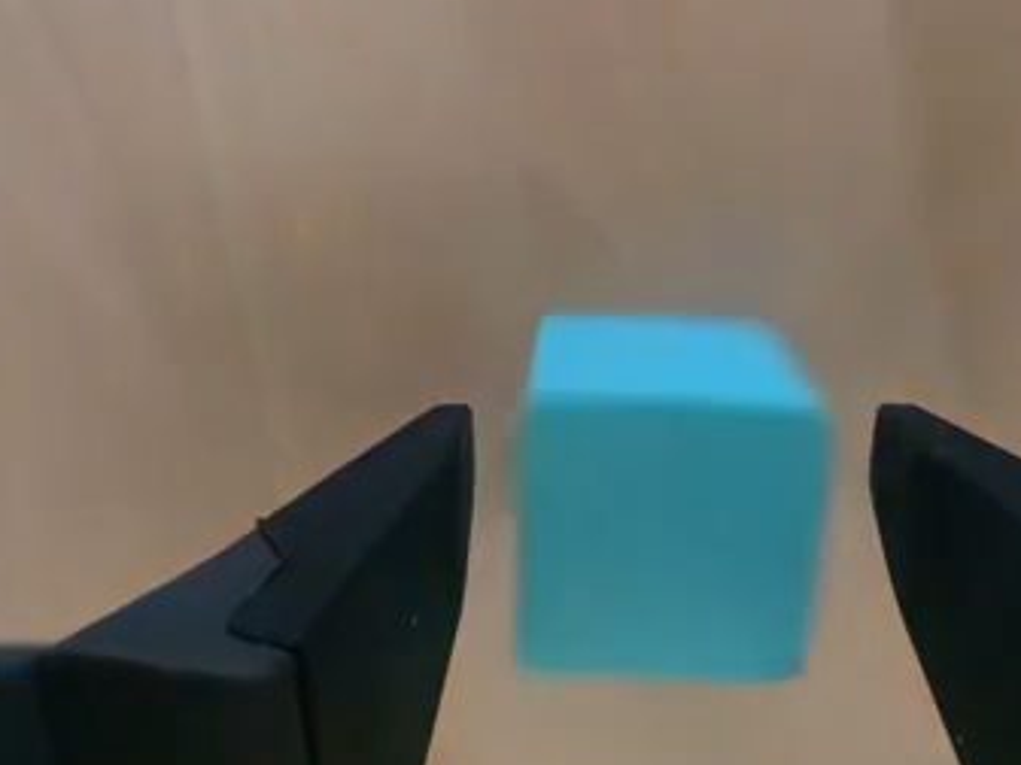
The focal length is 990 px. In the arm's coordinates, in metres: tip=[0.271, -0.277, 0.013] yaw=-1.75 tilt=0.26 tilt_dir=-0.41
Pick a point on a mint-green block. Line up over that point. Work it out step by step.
Mint-green block: at (670, 496)
Going straight down, the gripper lands at: (665, 459)
Offset right in the image ~ -0.002 m
Offset up in the image ~ 0.000 m
Image right, in the arm's axes = (cos(yaw), sin(yaw)) = (cos(-1.75), sin(-1.75)) = (-0.178, -0.984)
Image up, in the arm's axes = (-sin(yaw), cos(yaw)) = (0.984, -0.178)
Move = offset right * image right + offset up * image up = -0.002 * (-0.178, -0.984) + 0.000 * (0.984, -0.178) = (0.000, 0.002) m
Target = tip + move = (0.271, -0.277) + (0.000, 0.002) = (0.271, -0.275) m
Distance to move = sqrt(0.000**2 + 0.002**2) = 0.002 m
Lined up before moving (within 0.02 m)? 0.002 < 0.02, so yes
